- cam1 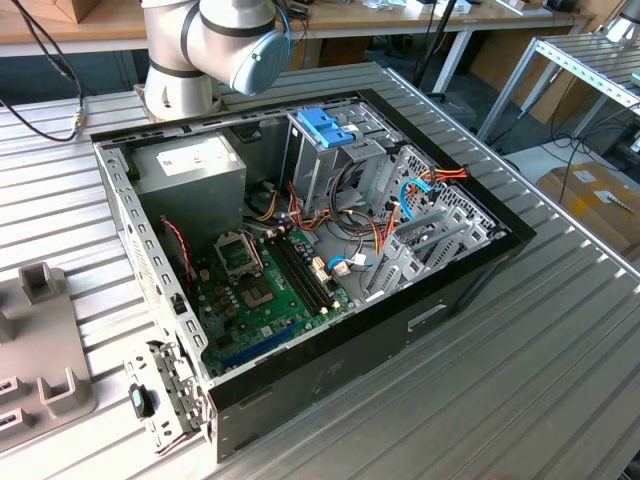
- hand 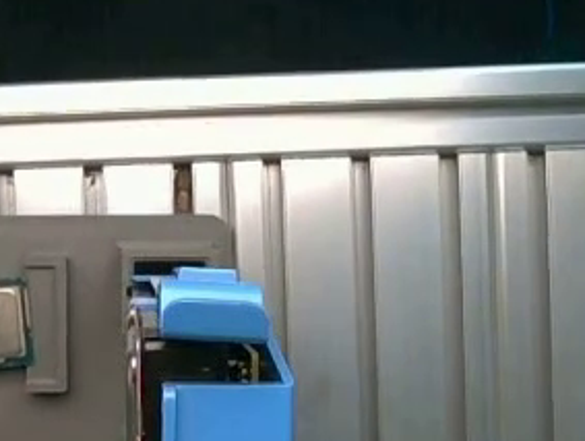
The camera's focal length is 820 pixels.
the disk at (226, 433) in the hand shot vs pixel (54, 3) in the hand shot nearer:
disk at (226, 433) in the hand shot
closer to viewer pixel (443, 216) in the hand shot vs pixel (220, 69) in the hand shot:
pixel (443, 216) in the hand shot
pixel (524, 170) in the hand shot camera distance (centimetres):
39.2
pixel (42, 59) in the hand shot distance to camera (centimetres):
116.1
